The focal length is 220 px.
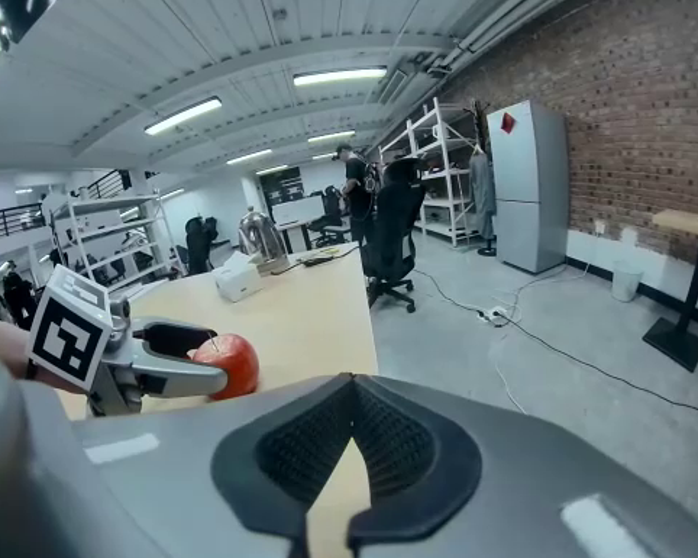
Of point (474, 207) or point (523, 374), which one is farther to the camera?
point (474, 207)

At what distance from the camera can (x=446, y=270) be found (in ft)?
7.358

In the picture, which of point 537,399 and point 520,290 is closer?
point 537,399

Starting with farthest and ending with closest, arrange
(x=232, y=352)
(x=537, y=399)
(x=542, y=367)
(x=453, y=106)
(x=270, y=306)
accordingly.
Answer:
(x=453, y=106) → (x=542, y=367) → (x=537, y=399) → (x=270, y=306) → (x=232, y=352)

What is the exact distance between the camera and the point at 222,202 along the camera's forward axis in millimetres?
4753

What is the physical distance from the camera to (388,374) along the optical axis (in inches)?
47.31

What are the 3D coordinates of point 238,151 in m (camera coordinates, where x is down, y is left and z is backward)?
(-2.970, 2.631, -4.396)

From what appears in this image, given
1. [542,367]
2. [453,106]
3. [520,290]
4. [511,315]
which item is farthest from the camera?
[453,106]

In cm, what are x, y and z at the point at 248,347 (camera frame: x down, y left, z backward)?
(7.9, 11.5, -23.5)

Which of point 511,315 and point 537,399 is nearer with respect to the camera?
point 537,399

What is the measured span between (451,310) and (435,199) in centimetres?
275.1

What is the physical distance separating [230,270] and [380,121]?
221.73 inches

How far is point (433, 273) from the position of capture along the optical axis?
2259 mm

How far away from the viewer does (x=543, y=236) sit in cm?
153.0

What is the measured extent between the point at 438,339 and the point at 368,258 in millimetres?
762

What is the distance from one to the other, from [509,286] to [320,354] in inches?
78.23

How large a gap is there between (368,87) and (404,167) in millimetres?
3503

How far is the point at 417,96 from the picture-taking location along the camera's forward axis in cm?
323.8

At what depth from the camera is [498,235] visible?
198.4 cm

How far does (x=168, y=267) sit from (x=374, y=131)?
547.7 centimetres

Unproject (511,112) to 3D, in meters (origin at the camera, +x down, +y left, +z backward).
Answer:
(-1.393, -1.370, -1.288)

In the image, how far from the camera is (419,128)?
289.0cm

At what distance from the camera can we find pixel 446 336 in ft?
4.446
